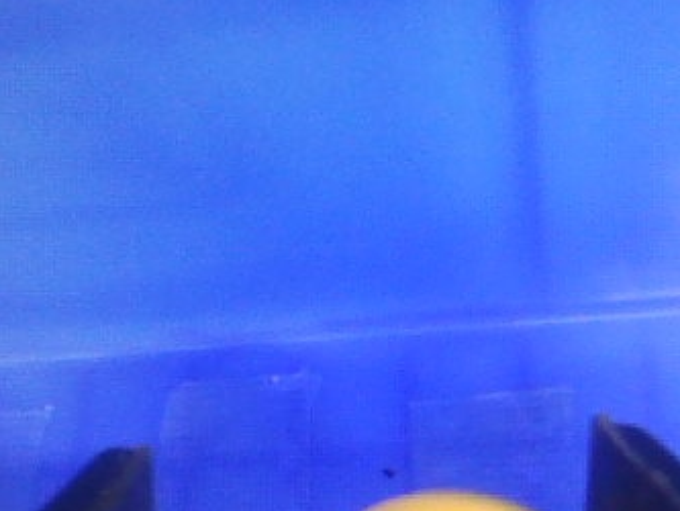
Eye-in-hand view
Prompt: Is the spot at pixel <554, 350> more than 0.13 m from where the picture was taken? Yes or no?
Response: Yes.

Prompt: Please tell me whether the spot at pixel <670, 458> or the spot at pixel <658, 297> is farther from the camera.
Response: spot at pixel <658, 297>

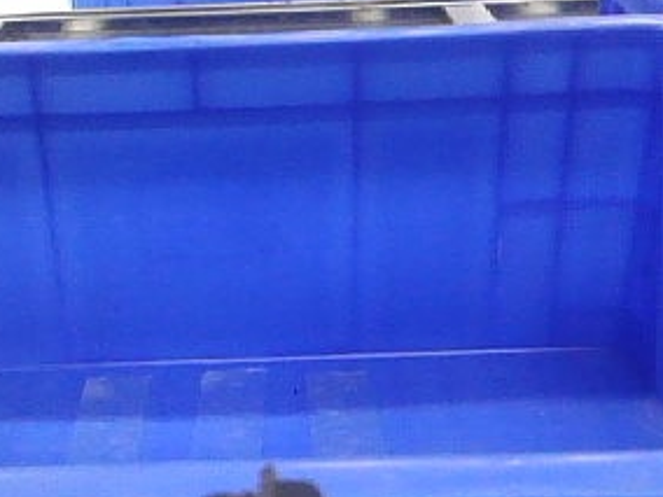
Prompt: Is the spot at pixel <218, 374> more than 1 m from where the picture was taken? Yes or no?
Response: No.

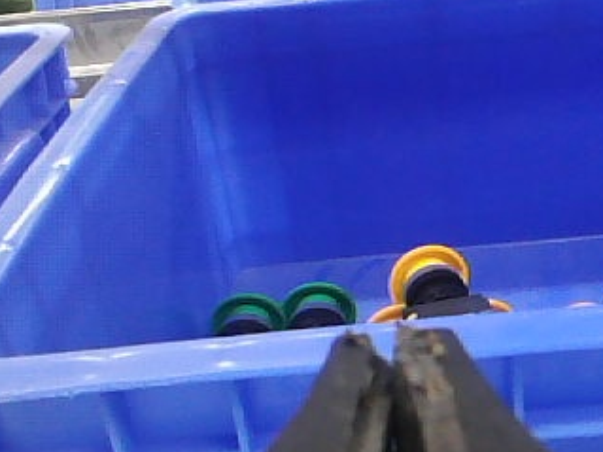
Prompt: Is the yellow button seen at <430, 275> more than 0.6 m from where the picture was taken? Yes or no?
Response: No.

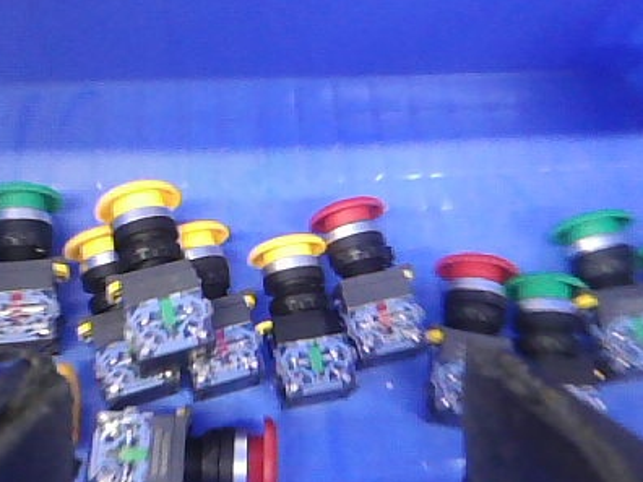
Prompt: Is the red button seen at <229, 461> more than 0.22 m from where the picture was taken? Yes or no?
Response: Yes.

